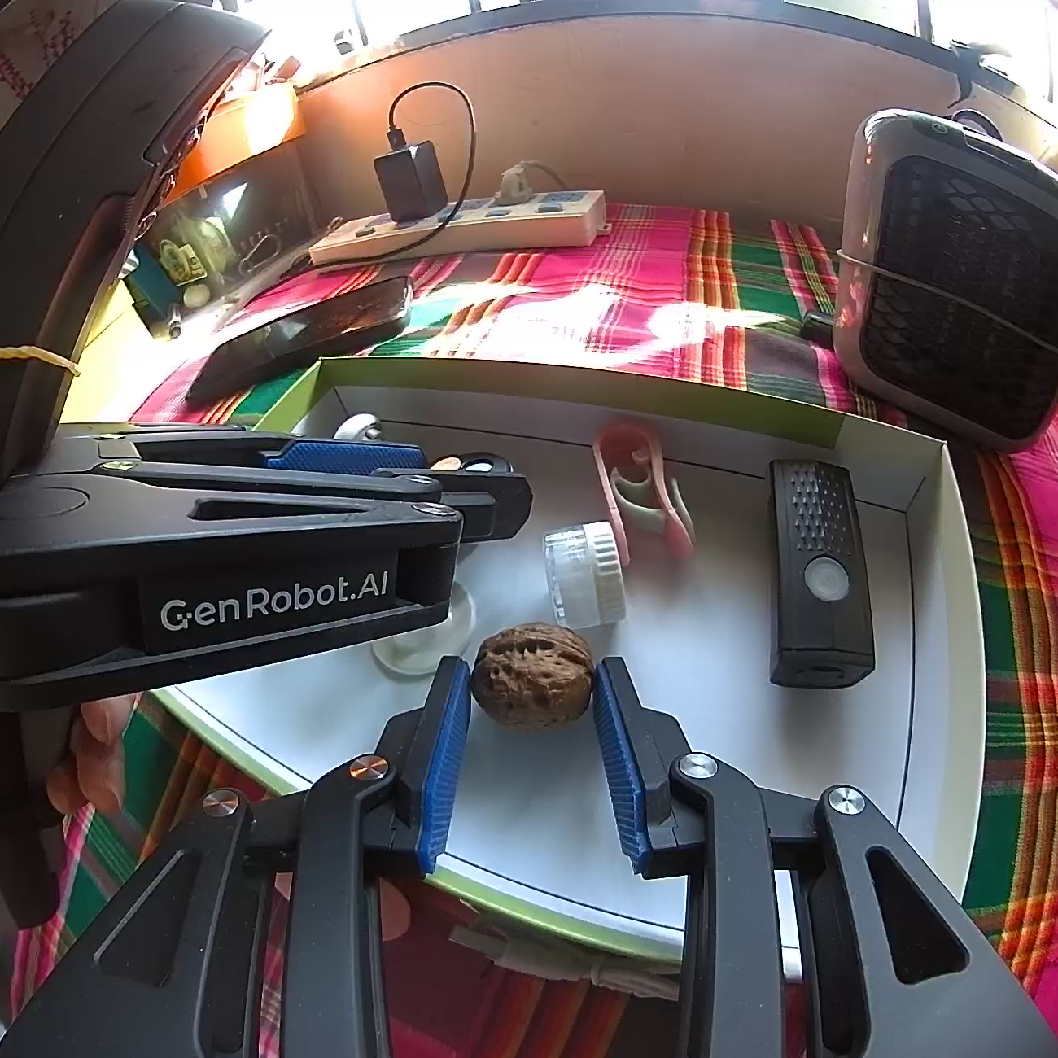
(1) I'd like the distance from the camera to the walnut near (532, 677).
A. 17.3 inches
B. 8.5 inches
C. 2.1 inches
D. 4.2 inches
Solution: D
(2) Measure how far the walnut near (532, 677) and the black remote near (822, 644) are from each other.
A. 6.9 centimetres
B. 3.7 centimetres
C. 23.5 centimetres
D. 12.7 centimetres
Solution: A
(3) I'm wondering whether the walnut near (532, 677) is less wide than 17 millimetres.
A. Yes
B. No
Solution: B
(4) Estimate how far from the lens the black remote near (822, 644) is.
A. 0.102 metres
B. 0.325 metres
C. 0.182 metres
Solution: A
